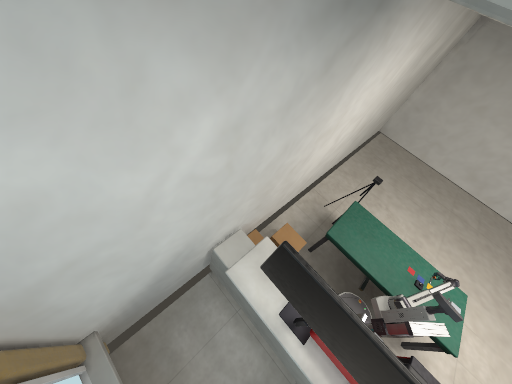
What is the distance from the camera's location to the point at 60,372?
123.9cm

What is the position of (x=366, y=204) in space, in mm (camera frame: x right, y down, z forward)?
(2544, 288, 4522)

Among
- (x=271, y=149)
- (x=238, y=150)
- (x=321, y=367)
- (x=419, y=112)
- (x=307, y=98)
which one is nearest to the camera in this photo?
(x=238, y=150)

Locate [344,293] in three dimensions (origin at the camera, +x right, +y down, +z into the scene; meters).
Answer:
(1.325, 1.520, 2.940)

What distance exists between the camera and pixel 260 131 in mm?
1213

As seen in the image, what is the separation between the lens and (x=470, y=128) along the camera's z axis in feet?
17.152

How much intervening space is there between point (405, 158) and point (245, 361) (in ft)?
22.406

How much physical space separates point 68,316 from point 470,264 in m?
6.552

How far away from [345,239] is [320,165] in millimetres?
1374

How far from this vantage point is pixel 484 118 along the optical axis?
4.978 meters

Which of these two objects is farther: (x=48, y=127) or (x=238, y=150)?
(x=238, y=150)

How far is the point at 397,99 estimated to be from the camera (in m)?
4.471

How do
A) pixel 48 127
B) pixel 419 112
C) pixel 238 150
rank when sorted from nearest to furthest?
pixel 48 127 → pixel 238 150 → pixel 419 112

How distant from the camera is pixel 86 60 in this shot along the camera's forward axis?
446 millimetres

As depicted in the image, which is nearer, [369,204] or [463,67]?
[369,204]

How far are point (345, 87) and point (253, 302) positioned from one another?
2240 millimetres

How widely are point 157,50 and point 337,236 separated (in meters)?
2.971

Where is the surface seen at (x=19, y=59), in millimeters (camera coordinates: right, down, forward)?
(-457, -256, 379)

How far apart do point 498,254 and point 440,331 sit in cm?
483.0

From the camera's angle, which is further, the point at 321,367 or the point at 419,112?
the point at 419,112

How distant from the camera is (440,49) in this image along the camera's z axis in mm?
3707

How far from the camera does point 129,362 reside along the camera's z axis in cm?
217.1

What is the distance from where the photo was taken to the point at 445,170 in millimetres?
5997
